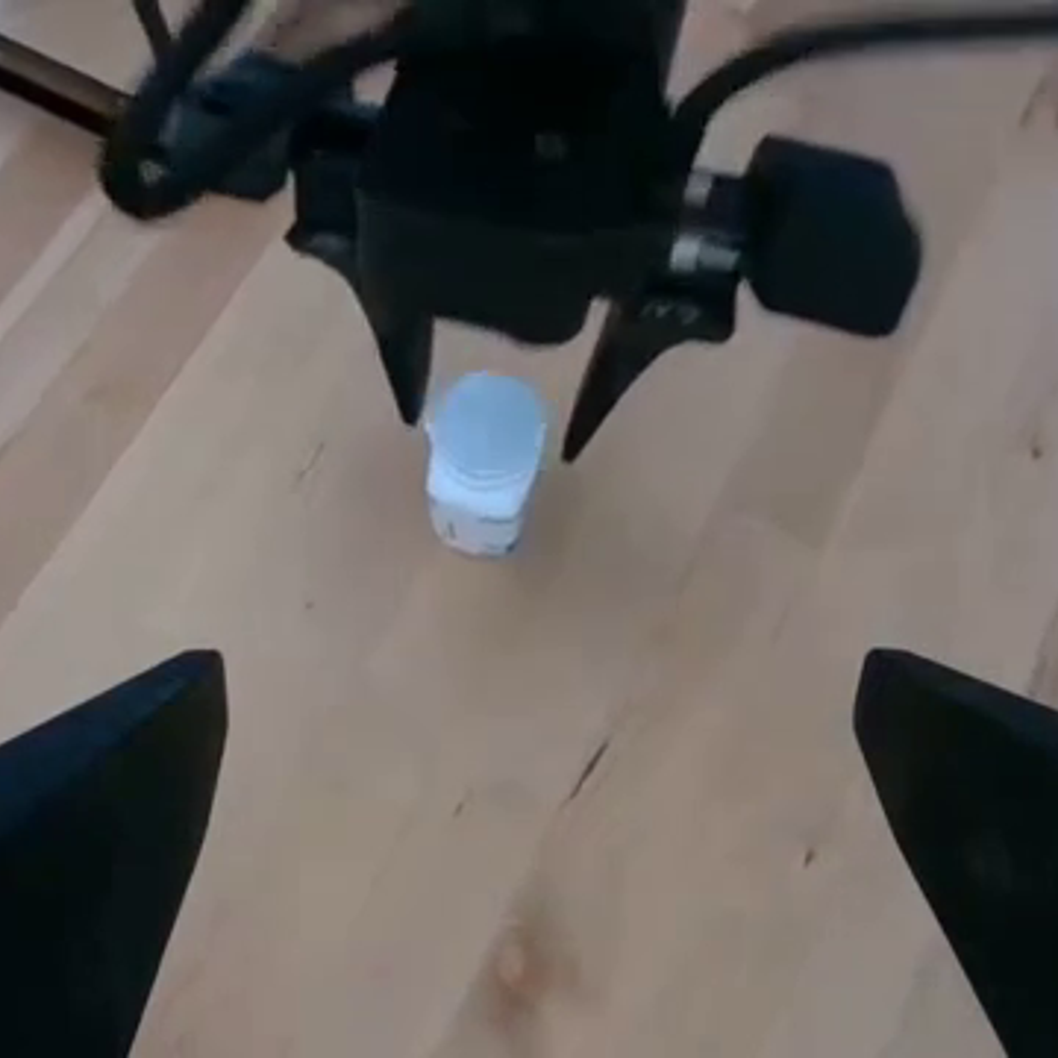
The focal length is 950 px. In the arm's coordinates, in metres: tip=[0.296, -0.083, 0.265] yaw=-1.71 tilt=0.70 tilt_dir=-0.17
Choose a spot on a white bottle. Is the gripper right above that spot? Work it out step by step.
White bottle: at (486, 465)
Going straight down, the gripper lands at: (456, 831)
Error right in the image ≈ 0.006 m
Error up in the image ≈ 0.114 m
Image right, in the arm's axes = (cos(yaw), sin(yaw)) = (cos(-1.71), sin(-1.71)) = (-0.139, -0.990)
Image up, in the arm's axes = (-sin(yaw), cos(yaw)) = (0.990, -0.139)
Move = error right × image right + error up × image up = 0.006 × (-0.139, -0.990) + 0.114 × (0.990, -0.139) = (0.112, -0.022) m
Goal = tip + move = (0.296, -0.083) + (0.112, -0.022) = (0.408, -0.105) m
Distance to move = √(0.112² + (-0.022)²) = 0.114 m
Lined up (within 0.02 m)? 0.114 ≥ 0.02, so no
